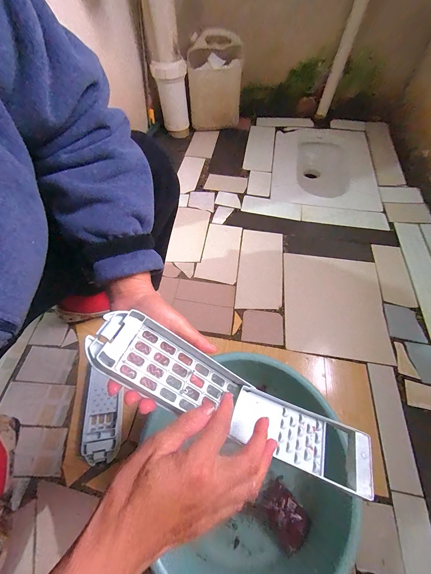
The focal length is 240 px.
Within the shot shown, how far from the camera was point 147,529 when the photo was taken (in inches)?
6.33

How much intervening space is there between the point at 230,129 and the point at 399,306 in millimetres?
1026

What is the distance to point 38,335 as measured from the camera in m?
0.565

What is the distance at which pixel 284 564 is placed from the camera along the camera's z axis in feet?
1.174

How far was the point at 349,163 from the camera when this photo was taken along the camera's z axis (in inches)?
46.03

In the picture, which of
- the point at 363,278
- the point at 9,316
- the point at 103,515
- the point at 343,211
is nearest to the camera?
the point at 103,515

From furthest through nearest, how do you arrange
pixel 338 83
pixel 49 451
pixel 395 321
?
pixel 338 83
pixel 395 321
pixel 49 451

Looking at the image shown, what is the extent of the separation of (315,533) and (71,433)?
462mm

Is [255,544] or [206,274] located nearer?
[255,544]

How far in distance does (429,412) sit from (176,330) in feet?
1.985

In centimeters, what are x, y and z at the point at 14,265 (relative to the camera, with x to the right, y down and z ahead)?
(-16.0, -1.7, 18.8)

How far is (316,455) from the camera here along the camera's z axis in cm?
25.8

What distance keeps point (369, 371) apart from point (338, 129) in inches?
44.41

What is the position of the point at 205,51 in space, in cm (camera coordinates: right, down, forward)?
(-3.8, -91.7, 91.5)

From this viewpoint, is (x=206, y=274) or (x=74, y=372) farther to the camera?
(x=206, y=274)

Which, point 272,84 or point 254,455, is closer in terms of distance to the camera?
point 254,455

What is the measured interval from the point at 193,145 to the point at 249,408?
3.759 ft

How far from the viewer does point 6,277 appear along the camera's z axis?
0.183 metres

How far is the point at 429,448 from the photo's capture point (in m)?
0.490

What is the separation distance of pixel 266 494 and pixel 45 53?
62.5 centimetres

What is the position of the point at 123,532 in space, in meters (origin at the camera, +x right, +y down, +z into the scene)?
(-0.061, 0.162, 0.155)

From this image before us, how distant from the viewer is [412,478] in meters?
0.436

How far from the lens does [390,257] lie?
74.1 centimetres
